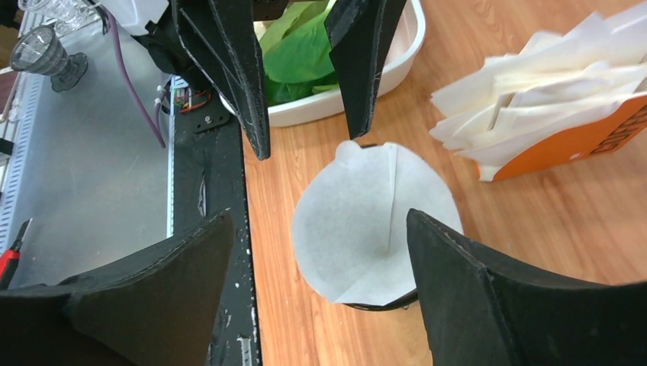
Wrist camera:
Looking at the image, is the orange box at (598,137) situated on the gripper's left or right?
right
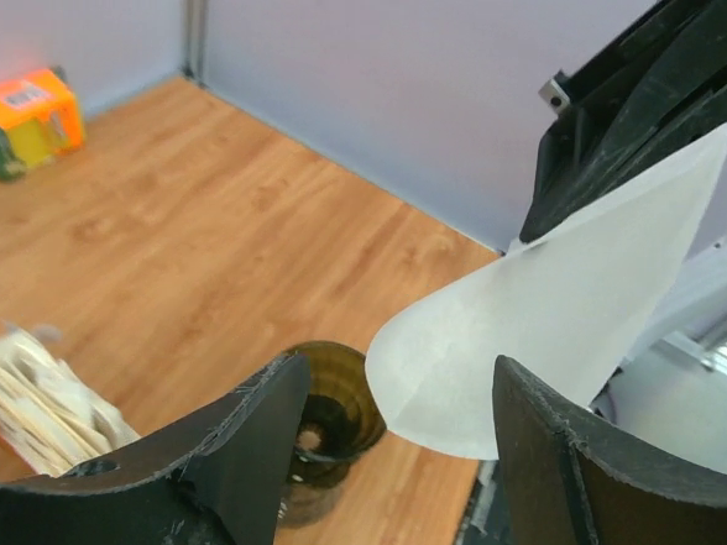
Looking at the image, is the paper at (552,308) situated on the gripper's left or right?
right
